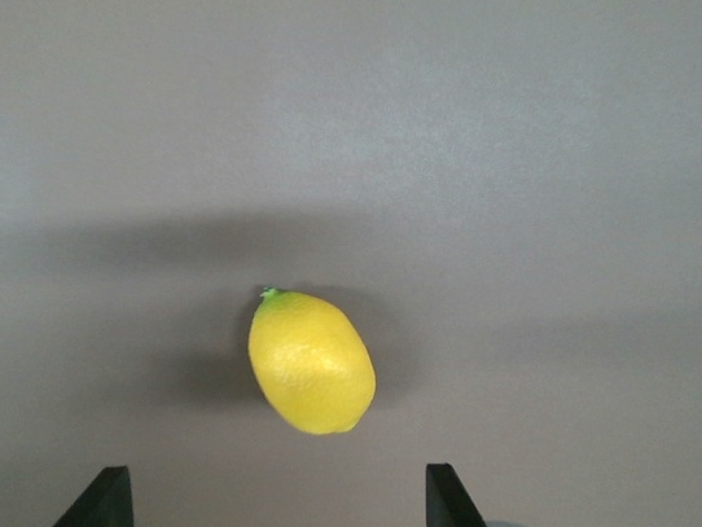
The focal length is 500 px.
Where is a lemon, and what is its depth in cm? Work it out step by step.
Pixel: (307, 352)
Endpoints: (295, 428), (327, 302)
Apparent span = sqrt((327 - 295)^2 + (428 - 302)^2) = 130 px
Real span: about 7.4 cm
Depth = focal length * real span / apparent span = 500 * 7.4 / 130 = 28.5 cm
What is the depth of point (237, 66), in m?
0.29
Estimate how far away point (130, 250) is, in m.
0.31
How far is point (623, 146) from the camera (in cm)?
29.8
